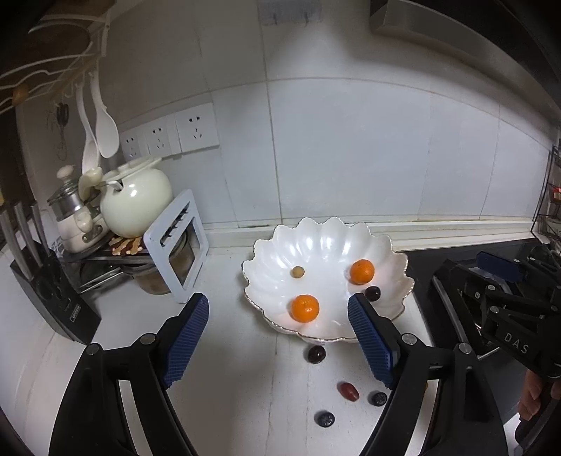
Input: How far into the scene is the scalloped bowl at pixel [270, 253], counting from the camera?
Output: Approx. 41.2 centimeters
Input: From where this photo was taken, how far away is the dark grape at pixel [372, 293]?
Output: Approx. 33.0 centimeters
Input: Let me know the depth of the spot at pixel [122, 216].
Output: Approx. 30.7 centimeters
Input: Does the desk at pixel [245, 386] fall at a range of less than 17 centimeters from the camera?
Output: No
